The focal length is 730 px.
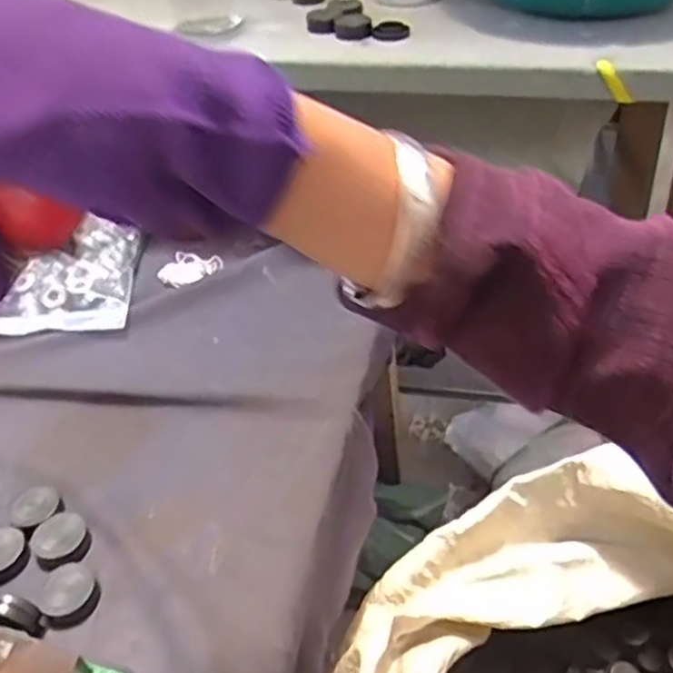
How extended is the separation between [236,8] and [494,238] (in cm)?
54.6

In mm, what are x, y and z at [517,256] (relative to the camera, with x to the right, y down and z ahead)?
(61, -27, 239)

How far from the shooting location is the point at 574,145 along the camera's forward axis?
774 mm

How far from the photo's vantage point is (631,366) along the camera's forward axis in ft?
0.894

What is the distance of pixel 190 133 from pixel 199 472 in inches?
13.99

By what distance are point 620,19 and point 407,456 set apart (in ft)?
2.055

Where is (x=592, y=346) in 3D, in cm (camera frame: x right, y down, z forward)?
(9.9, 0.4, 27.4)

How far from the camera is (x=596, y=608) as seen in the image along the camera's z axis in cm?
64.6

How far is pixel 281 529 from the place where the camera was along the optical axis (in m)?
0.475

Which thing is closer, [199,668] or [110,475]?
[199,668]

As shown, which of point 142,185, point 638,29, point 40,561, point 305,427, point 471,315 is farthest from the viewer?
point 638,29

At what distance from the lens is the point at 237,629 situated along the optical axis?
0.427m

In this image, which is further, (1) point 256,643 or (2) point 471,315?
(1) point 256,643

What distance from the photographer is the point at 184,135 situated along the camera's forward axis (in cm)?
19.4

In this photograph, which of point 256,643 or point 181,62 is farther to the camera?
point 256,643

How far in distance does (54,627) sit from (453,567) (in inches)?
14.24

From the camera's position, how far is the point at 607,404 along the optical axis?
0.289 m

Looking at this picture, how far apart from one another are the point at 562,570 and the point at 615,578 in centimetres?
5.9

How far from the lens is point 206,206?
0.715 feet

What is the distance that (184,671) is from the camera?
1.353 ft

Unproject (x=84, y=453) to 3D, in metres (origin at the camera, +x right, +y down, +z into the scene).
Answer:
(-0.178, 0.083, 0.534)

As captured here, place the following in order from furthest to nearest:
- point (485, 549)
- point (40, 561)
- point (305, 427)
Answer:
point (485, 549), point (305, 427), point (40, 561)

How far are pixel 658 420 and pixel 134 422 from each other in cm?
39.4
